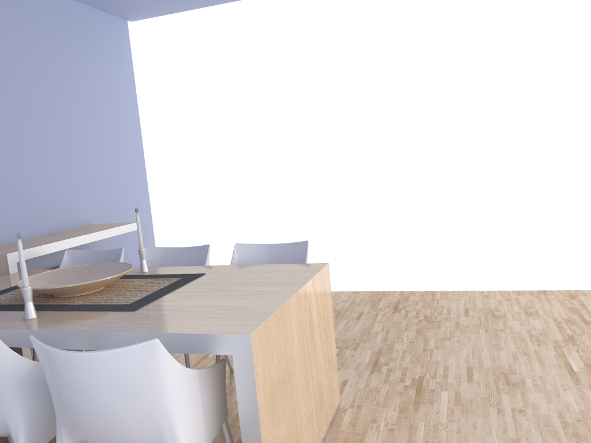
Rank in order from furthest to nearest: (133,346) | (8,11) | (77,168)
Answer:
(77,168) → (8,11) → (133,346)

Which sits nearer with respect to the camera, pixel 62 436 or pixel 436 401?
pixel 62 436

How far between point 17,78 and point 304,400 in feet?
10.2

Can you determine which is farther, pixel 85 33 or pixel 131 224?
pixel 85 33

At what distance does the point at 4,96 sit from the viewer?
354cm

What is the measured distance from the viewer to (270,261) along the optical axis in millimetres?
2892

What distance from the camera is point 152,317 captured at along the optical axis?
6.04ft

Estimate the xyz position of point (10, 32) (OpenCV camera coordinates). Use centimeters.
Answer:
(-202, -133, 361)

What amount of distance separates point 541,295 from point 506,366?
1.45 m

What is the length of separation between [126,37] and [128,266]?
10.7 ft

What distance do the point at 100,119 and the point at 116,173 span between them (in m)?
0.50

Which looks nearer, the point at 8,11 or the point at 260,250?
the point at 260,250

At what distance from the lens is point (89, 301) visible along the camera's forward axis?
214 cm

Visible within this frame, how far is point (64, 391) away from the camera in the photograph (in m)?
1.47

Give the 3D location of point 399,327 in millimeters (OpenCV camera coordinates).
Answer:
(729, 746, 3583)

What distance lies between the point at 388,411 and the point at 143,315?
4.23 feet

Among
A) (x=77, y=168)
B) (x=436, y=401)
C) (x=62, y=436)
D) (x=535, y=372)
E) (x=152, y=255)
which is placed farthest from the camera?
(x=77, y=168)

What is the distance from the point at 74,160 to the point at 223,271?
231 cm

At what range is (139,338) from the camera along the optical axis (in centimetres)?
168

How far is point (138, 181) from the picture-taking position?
497 centimetres

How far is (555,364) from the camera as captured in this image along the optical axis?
2.80 m

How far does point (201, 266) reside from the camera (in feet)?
8.89

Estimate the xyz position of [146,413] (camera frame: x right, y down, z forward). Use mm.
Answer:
(-415, 537, 1429)
